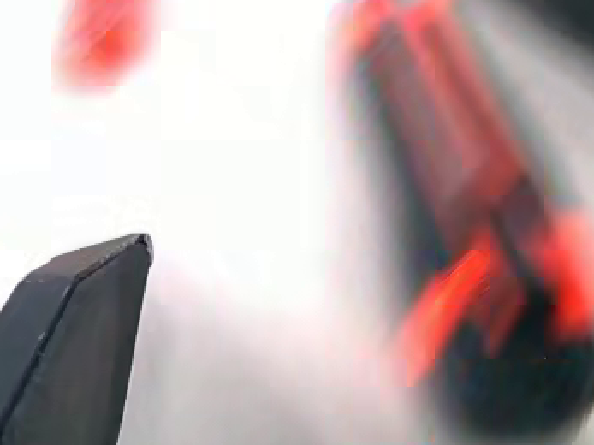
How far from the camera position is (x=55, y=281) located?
77 mm

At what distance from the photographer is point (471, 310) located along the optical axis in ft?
0.386

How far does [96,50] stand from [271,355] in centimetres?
11.4

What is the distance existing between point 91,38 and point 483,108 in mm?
121

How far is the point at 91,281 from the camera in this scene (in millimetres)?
80

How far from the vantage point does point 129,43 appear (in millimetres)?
201

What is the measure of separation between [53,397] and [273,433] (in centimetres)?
6.3

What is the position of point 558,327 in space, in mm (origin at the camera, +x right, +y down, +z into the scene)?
(45, 18, 114)

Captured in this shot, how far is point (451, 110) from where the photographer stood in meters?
0.138

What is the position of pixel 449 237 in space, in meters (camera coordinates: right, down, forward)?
(0.025, 0.002, 0.111)

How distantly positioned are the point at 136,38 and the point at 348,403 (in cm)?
13.0

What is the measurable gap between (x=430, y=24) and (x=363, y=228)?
5.5 centimetres

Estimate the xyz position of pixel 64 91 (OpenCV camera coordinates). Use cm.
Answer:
(-6.5, -3.7, 19.1)

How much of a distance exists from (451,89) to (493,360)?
0.059 meters

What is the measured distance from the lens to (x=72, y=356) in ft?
0.239

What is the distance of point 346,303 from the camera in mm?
140

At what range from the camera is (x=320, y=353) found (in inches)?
5.27

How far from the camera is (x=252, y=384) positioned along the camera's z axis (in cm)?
13.0
